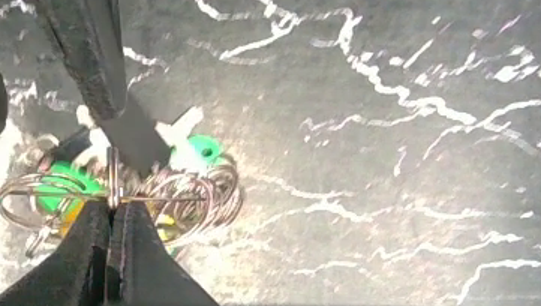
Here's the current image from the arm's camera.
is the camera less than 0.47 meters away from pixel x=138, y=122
yes
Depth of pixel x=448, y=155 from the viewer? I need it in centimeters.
Roughly 33.3 centimeters from the viewpoint.
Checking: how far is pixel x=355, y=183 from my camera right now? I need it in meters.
Roughly 0.323 meters.
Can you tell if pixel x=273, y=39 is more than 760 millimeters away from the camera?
no
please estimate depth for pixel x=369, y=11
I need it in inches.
12.7 inches.
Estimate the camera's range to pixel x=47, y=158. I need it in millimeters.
289 millimeters from the camera.
